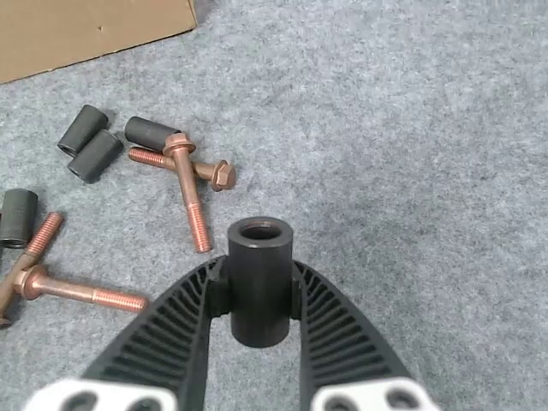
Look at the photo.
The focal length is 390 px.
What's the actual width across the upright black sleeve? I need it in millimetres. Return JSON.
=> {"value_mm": 20}
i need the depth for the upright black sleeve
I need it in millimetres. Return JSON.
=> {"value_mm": 117}
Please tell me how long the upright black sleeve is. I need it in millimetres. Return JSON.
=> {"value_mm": 43}
